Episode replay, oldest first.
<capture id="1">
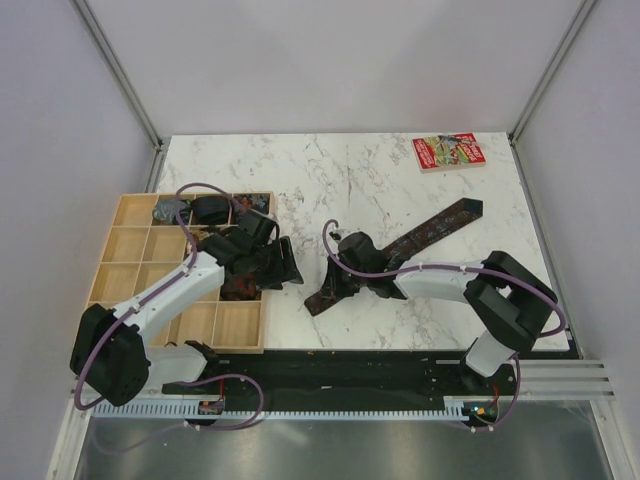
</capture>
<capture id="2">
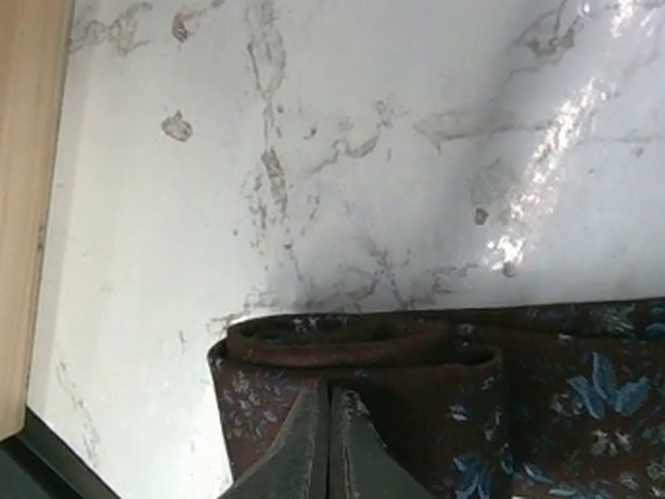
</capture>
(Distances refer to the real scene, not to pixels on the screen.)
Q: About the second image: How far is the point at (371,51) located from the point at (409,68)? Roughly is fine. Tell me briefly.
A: Roughly 0.01 m in a straight line.
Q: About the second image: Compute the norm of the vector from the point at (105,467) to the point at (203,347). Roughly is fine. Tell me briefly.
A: Straight line: 0.08 m.
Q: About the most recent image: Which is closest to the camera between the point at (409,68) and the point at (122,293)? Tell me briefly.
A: The point at (409,68).
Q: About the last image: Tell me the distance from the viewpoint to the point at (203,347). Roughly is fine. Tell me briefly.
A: 0.22 m from the camera.
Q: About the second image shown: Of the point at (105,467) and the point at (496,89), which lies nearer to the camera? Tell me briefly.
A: The point at (496,89) is nearer.
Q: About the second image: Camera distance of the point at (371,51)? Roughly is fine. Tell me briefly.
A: 0.16 m from the camera.
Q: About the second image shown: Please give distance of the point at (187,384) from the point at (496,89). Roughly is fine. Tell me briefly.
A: I get 0.13 m.
